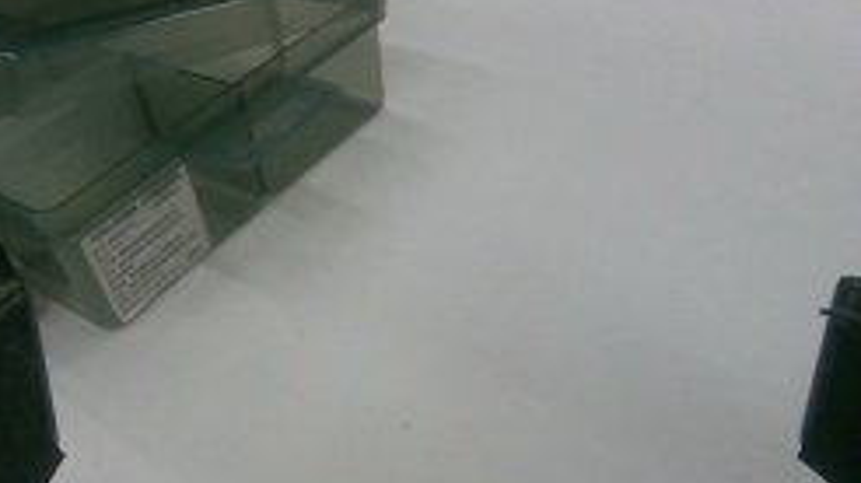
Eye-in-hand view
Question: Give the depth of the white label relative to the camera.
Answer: around 19.6cm

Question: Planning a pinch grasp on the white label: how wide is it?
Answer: around 3.3cm

